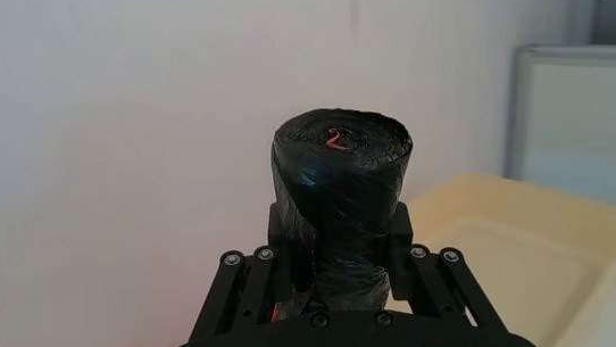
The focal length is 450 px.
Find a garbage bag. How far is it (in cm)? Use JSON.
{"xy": [338, 158], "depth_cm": 15.1}
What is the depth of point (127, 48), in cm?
35.4
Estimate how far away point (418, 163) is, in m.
0.662
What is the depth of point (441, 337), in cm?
11.4
